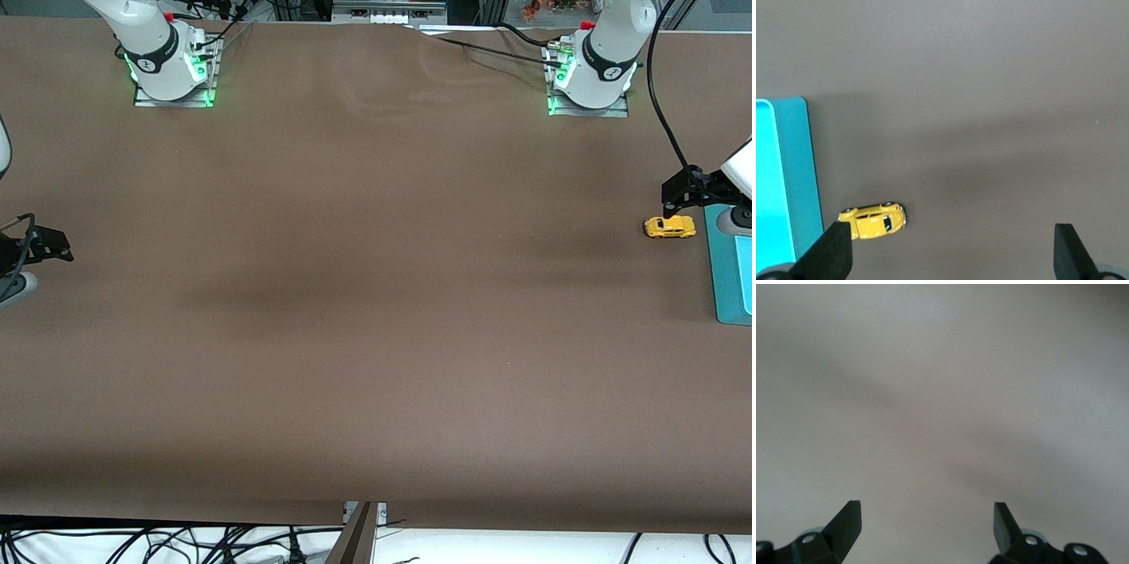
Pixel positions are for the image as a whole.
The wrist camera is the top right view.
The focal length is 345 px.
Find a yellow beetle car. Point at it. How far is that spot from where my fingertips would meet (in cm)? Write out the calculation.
Where the fingertips would meet: pixel (955, 230), depth ~ 16.4 cm
Yellow beetle car: pixel (874, 220), depth ~ 52.9 cm
Forward = object depth - fingertip depth = 52.9 - 16.4 = 36.5 cm
Right of the fingertips ~ -14.8 cm
Down from the fingertips ~ 12.5 cm
Straight-line distance = sqrt(forward**2 + right**2 + down**2) = sqrt(36.5**2 + (-14.8)**2 + 12.5**2) = 41.3 cm
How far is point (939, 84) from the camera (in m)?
0.525
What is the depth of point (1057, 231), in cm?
14.5
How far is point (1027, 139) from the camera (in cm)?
54.6
